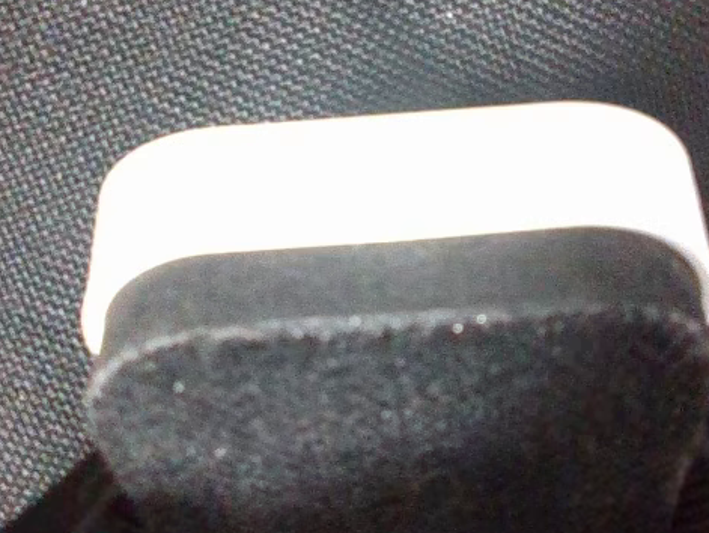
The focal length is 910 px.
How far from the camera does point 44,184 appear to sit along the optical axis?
147 mm

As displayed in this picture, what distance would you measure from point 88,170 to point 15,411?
4.3 cm

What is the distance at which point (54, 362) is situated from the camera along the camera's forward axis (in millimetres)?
155

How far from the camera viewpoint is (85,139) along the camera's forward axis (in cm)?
14.6

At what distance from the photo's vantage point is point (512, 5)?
0.15 m

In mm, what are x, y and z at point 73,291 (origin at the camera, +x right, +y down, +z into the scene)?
(-46, 4, 153)

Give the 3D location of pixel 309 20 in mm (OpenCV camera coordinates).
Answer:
(-7, -39, 146)

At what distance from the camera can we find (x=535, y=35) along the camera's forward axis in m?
0.15

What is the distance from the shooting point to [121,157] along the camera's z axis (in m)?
0.15

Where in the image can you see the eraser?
(407,335)

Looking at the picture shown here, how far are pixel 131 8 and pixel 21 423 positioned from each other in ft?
0.23

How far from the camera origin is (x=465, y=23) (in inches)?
5.89

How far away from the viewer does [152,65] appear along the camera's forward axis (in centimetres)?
14.5

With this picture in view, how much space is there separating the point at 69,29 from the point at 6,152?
0.02 meters
